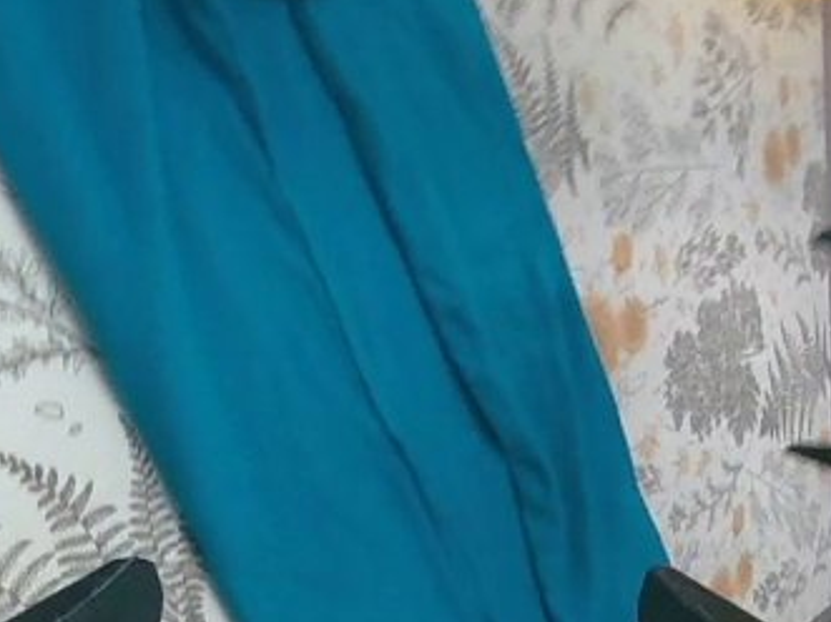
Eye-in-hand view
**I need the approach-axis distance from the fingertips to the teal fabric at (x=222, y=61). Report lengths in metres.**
That'd be 0.205 m.

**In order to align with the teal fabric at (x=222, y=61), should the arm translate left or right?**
left

